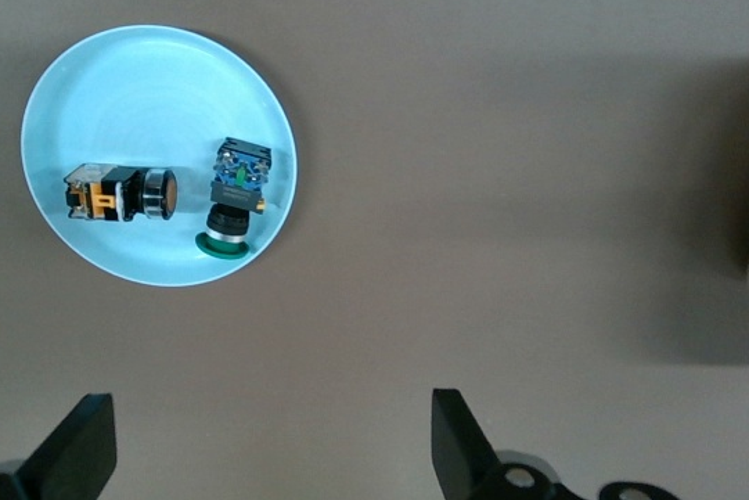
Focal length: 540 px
1. What side-to-side motion aligns the claw with the light blue plate at (147,96)?
About 4.0 in to the left.
2. To center the gripper's aim on the light blue plate at (147,96), which vertical direction in the camera picture?
Up from the camera's view.
3. What is the forward (approach-axis) distance from the jaw tips to the light blue plate at (147,96)?
Around 8.3 in forward.
